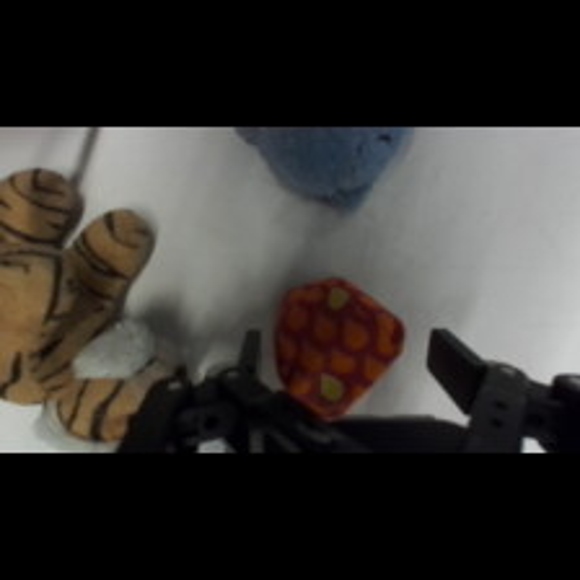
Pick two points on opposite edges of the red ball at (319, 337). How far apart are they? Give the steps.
True size ≈ 5.3 cm
Opposite edges: (281, 309), (374, 379)
Size in the image = √((374 − 281)² + (379 − 309)²) = 116 px
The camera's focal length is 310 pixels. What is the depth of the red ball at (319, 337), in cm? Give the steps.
Distance from the camera = focal length × true size ÷ size in the image = 310 × 5.3 ÷ 116 = 14.2 cm
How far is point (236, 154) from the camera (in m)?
0.172
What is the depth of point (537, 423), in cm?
10.3
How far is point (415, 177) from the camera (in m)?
0.188
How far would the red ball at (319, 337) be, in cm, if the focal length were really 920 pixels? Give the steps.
Distance from the camera = focal length × true size ÷ size in the image = 920 × 5.3 ÷ 116 = 42.0 cm
